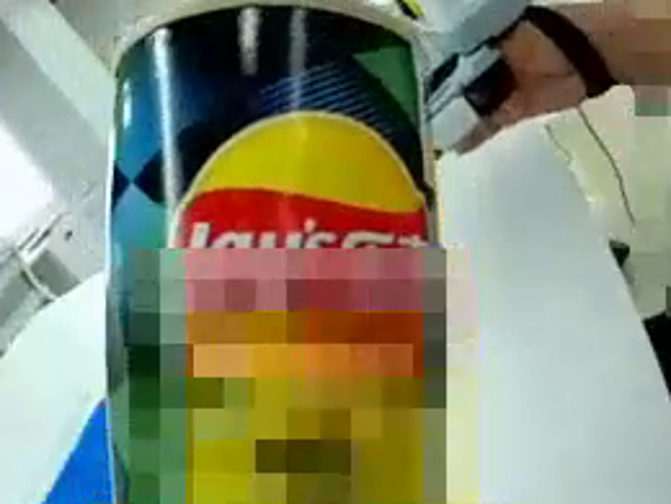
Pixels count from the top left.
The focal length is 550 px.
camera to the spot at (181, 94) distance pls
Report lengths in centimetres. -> 9.1 centimetres
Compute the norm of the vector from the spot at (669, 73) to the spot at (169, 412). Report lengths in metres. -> 0.389 metres
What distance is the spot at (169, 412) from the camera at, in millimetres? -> 82 millimetres
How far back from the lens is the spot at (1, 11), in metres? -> 3.469 metres
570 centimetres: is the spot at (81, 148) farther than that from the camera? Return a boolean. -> false
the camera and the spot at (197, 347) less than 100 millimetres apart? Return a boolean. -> true
